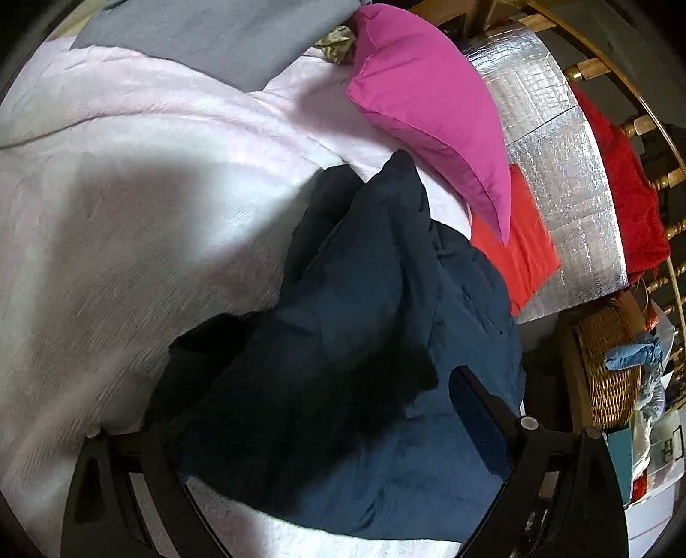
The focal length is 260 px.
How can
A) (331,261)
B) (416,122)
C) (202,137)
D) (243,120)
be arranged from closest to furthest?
(331,261) → (202,137) → (243,120) → (416,122)

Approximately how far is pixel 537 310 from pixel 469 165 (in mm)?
908

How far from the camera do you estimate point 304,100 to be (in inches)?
10.70

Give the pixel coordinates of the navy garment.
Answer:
(377, 344)

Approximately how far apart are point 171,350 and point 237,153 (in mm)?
142

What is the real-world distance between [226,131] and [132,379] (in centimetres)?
17.2

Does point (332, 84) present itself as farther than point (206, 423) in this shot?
Yes

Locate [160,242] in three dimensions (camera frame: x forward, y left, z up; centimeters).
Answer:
(10.9, 9.3, 2.6)

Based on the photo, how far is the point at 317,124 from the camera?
0.916 ft

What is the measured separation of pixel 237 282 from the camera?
0.138 meters

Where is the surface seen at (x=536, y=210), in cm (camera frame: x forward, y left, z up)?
(65.1, -62.3, 26.7)

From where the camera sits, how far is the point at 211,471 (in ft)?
0.206

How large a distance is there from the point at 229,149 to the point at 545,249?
915 millimetres

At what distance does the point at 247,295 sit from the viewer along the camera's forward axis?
140 millimetres

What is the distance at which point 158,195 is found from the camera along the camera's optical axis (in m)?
0.113

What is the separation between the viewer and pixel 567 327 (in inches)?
28.60

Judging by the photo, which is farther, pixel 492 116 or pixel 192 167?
pixel 492 116

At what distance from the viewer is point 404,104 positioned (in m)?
0.196

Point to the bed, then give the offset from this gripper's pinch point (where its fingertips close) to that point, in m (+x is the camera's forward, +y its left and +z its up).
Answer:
(129, 241), offset (-0.034, 0.105, 0.061)
